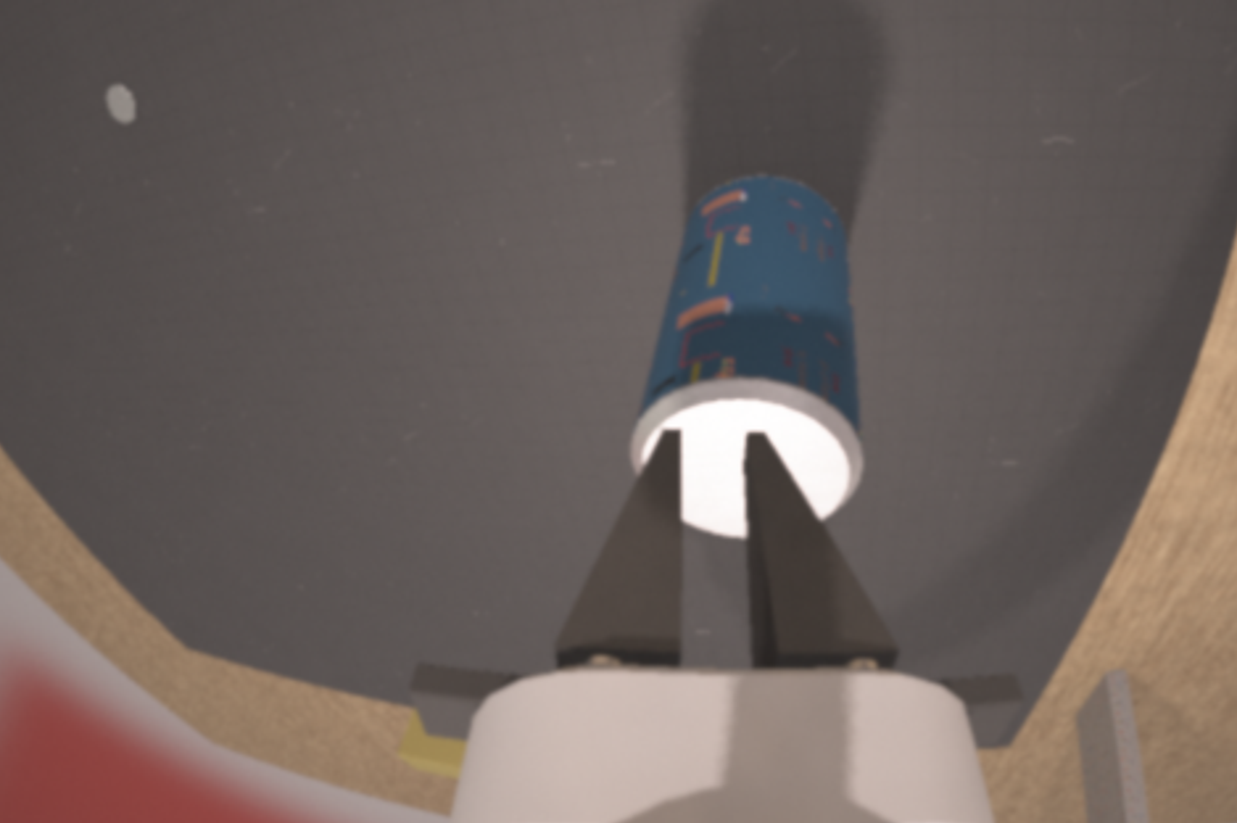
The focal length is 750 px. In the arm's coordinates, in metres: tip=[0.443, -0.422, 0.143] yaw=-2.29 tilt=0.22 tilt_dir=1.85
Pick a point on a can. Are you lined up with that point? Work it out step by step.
Can: pixel (758, 349)
Spot straight below the gripper: (751, 153)
Gap right in the image: about 0.009 m
Gap up in the image: about -0.007 m
Image right, in the arm's axes = (cos(yaw), sin(yaw)) = (cos(-2.29), sin(-2.29)) = (-0.659, -0.752)
Image up, in the arm's axes = (-sin(yaw), cos(yaw)) = (0.752, -0.659)
Move = gap right * image right + gap up * image up = 0.009 * (-0.659, -0.752) + (-0.007) * (0.752, -0.659) = (-0.011, -0.002) m
Goal = tip + move = (0.443, -0.422) + (-0.011, -0.002) = (0.432, -0.424) m
Length of the move = sqrt((-0.011)^2 + (-0.002)^2) = 0.011 m
Lined up (within 0.02 m)? 0.011 < 0.02, so yes
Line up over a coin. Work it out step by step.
Coin: pixel (122, 104)
Spot straight below the gripper: (751, 153)
Gap right in the image: about -0.307 m
Gap up in the image: about 0.020 m
Image right, in the arm's axes = (cos(yaw), sin(yaw)) = (cos(-2.29), sin(-2.29)) = (-0.659, -0.752)
Image up, in the arm's axes = (-sin(yaw), cos(yaw)) = (0.752, -0.659)
Move = gap right * image right + gap up * image up = -0.307 * (-0.659, -0.752) + 0.020 * (0.752, -0.659) = (0.217, 0.218) m
Goal = tip + move = (0.443, -0.422) + (0.217, 0.218) = (0.660, -0.204) m
Length of the move = sqrt(0.217^2 + 0.218^2) = 0.308 m
Lined up before moving (within 0.02 m)? 0.308 >= 0.02, so no
